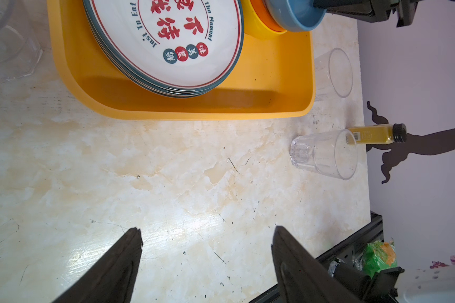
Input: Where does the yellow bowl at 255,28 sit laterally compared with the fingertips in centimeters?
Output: Maybe 8.3 centimeters to the right.
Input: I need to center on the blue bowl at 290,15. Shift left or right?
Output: Right, that's it.
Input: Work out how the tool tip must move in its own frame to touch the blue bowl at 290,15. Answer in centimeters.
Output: It's 11.1 centimeters to the right, 11.7 centimeters up and 19.8 centimeters forward.
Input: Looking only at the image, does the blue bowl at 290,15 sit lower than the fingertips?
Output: No.
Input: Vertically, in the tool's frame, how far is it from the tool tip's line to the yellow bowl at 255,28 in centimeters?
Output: That's 10.6 centimeters up, gripper frame.
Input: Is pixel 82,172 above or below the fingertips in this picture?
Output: In the picture, pixel 82,172 is above the fingertips.
